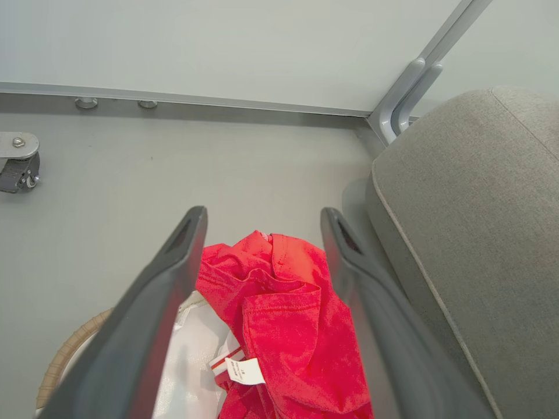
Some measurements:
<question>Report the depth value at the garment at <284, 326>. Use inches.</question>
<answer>11.1</answer>
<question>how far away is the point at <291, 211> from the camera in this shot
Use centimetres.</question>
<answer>57.1</answer>
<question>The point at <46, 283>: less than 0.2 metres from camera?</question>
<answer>No</answer>
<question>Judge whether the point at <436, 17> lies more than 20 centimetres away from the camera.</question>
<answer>Yes</answer>
